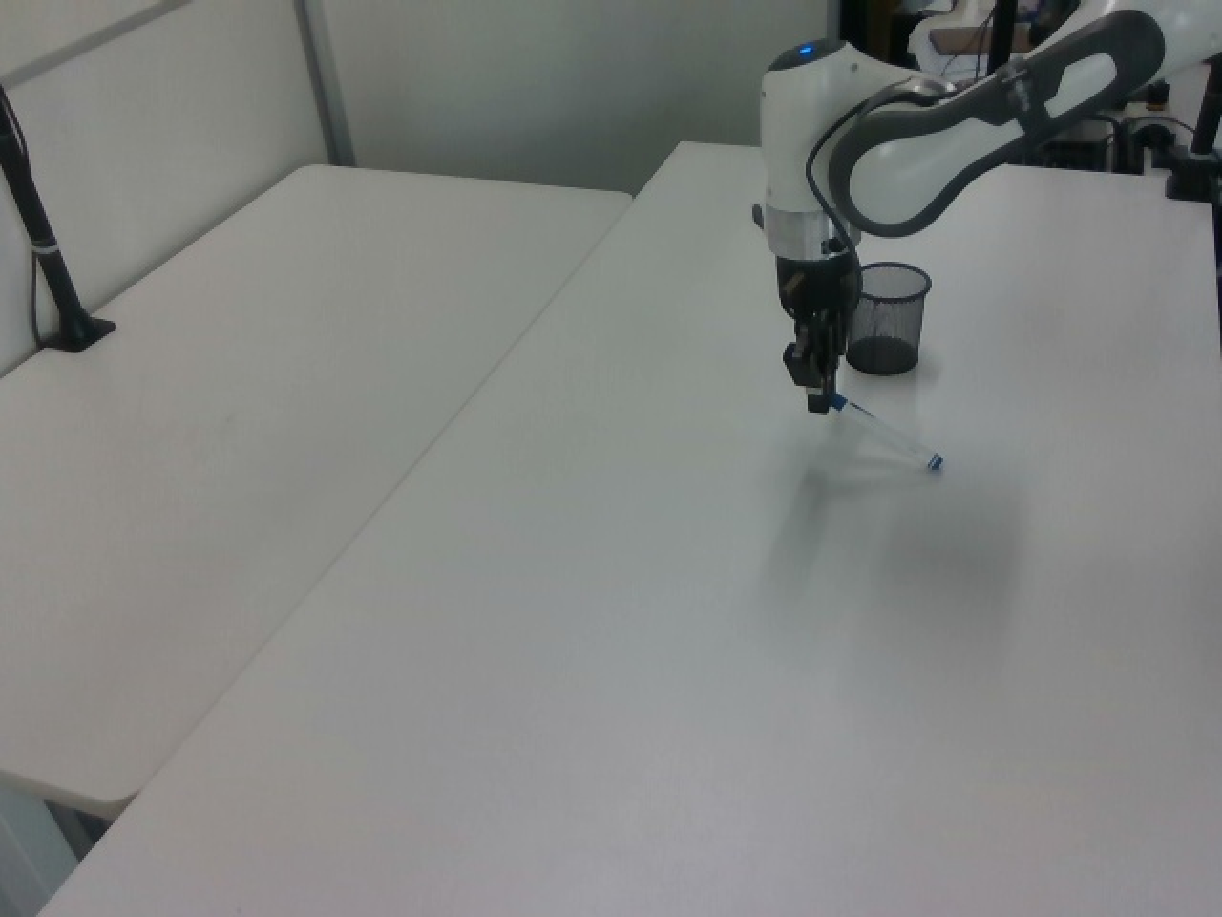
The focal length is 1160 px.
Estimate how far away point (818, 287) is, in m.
1.082
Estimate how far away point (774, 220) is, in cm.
106.4
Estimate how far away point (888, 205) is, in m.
0.919
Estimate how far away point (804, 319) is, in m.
1.104
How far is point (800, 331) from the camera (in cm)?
111.2
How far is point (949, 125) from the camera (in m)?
0.887
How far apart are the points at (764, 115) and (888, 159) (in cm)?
15.5
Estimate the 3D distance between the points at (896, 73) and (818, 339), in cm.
25.2
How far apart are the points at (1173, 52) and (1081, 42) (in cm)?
6.8
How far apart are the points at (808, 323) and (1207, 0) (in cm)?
41.4
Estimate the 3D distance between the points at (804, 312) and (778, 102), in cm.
20.0
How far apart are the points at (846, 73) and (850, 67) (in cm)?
0.6
